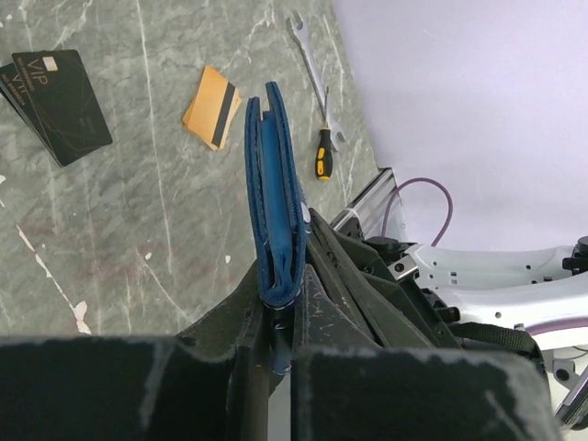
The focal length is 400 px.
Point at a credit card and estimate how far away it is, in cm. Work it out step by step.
Position in the image: (54, 77)
Edges: (34, 111), (92, 88)
Size in pixels = √((92 − 34)² + (111 − 88)²) = 62 px
Actual size ≈ 5.4 cm
Distance from the camera = focal length × actual size ÷ size in pixels = 400 × 5.4 ÷ 62 = 34.8 cm
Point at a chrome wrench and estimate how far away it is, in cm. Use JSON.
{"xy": [298, 25], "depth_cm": 60.7}
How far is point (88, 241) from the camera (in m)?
0.359
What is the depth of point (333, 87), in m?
0.688
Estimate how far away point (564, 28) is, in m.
0.569
